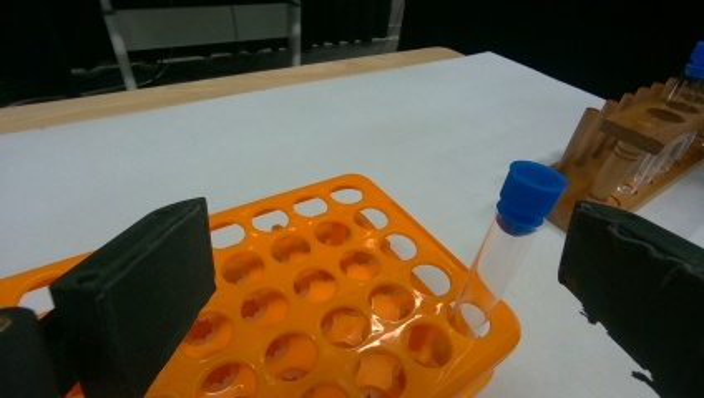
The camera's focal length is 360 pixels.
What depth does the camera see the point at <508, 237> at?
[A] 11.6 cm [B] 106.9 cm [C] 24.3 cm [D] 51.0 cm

[A] 11.6 cm

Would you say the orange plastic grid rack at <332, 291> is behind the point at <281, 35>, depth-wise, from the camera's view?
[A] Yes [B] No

[B] No

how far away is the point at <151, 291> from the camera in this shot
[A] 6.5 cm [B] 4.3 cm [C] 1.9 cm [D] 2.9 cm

[A] 6.5 cm

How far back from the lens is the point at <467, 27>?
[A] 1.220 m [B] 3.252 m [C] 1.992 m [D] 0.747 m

[A] 1.220 m

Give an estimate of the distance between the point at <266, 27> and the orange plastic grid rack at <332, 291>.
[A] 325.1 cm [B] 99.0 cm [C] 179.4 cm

[C] 179.4 cm

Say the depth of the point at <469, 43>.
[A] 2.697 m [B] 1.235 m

[B] 1.235 m

